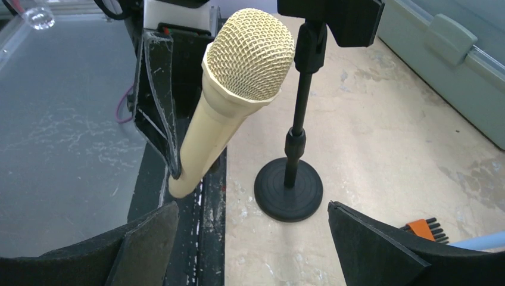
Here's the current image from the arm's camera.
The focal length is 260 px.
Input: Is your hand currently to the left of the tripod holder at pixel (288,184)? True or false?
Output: true
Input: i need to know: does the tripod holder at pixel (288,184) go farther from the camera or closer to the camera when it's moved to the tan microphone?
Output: closer
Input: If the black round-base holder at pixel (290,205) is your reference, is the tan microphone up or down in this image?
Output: up
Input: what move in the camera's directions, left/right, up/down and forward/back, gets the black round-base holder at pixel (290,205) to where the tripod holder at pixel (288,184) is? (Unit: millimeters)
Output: left 2 millimetres, up 31 millimetres, forward 6 millimetres
